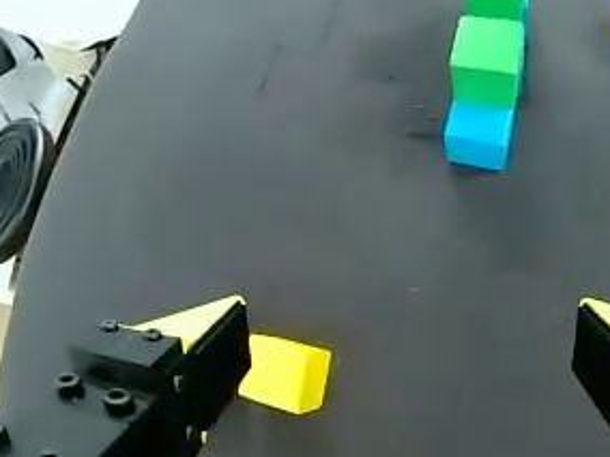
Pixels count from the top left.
### How much greater is the camera distance to point (x=39, y=84) than to point (x=430, y=61), in cm? Leave out the unit.
115.5

### How much greater is the camera distance to point (x=237, y=35) than to point (x=239, y=357), in cm? Leave out the unit.
20.0

### How much greater is the camera distance to point (x=312, y=241) than to point (x=361, y=400), in cm? Leave out the unit.
3.3

### I want to know how far point (x=190, y=297) is from the camera. In cm, please. Leave out the unit.
26.3

### Can you estimate how far point (x=39, y=84) is from point (x=190, y=297), in cm? Leave out the unit.
155.8

